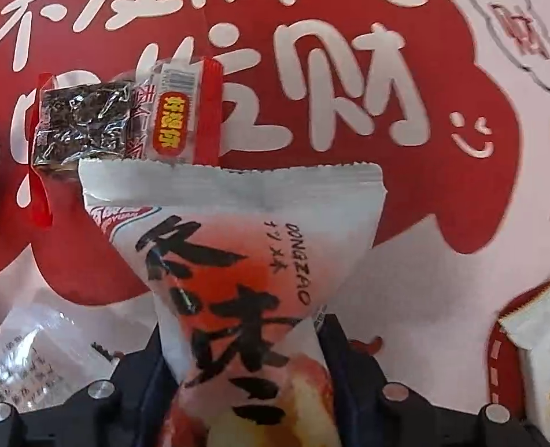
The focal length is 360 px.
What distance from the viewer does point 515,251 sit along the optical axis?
0.146 meters

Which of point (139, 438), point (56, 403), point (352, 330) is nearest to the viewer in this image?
point (139, 438)

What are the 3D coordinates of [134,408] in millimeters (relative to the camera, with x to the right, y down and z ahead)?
(-31, 42, 68)

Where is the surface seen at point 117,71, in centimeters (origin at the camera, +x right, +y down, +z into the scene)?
(-7.6, -7.6, 15.1)

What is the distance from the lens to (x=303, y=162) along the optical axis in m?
0.147

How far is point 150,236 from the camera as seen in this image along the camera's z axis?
0.279ft

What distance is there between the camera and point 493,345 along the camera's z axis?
0.445ft

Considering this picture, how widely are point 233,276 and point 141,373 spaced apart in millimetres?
35

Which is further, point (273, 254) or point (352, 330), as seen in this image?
point (352, 330)

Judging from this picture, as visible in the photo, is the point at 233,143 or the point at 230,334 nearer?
the point at 230,334

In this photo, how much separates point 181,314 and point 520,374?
6.45 inches

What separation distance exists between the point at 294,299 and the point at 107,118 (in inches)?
4.04

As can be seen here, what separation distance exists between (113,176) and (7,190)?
0.304ft

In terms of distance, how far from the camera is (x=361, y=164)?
112 millimetres

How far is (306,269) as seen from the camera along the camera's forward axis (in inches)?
3.45

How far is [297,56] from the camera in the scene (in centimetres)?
15.8

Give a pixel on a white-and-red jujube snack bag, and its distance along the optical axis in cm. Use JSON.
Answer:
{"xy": [234, 247], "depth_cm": 8.5}

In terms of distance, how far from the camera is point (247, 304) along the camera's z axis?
7.8 centimetres
